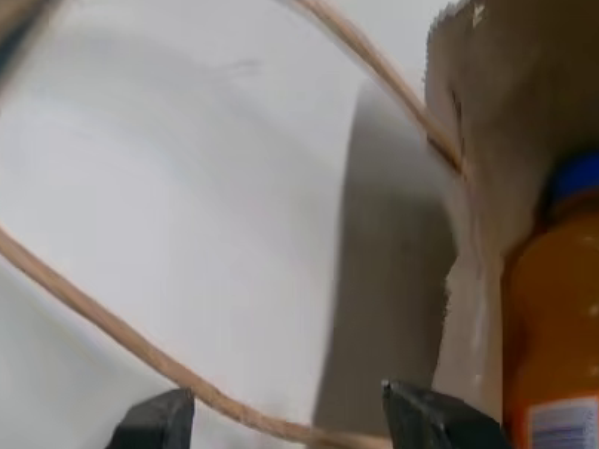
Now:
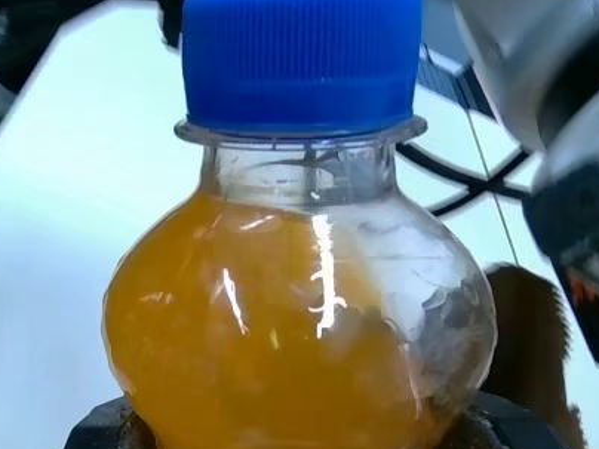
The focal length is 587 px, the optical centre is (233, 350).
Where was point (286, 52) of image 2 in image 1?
moved
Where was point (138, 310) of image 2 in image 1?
moved
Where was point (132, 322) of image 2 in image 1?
moved
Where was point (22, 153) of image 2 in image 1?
out of view
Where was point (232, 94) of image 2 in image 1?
moved
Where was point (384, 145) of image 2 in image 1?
moved
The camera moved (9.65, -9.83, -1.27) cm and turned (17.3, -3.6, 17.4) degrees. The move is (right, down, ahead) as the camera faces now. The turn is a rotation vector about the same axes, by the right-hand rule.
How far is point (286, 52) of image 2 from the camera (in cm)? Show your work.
In image 1: it moved, so can't triangulate
Depth ≈ 6.5 cm
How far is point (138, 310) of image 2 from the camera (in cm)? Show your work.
In image 1: it moved, so can't triangulate
Depth ≈ 8.1 cm
